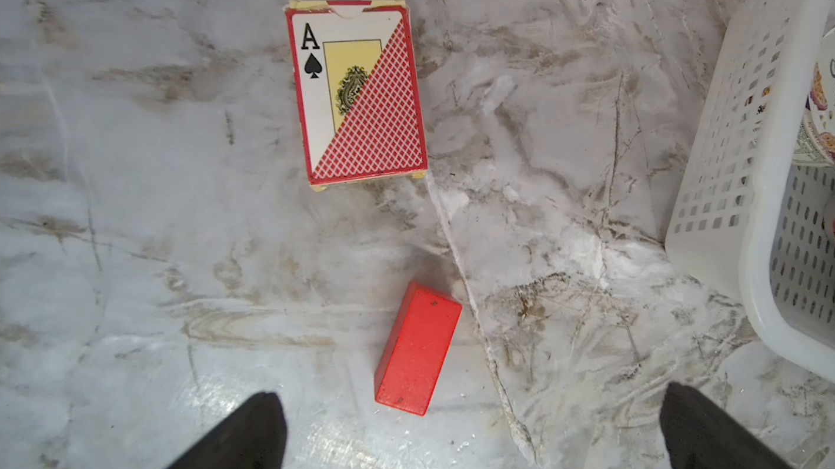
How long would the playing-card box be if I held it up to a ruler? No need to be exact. 9 cm
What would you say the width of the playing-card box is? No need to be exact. 6 cm
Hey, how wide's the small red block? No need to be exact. 3 cm
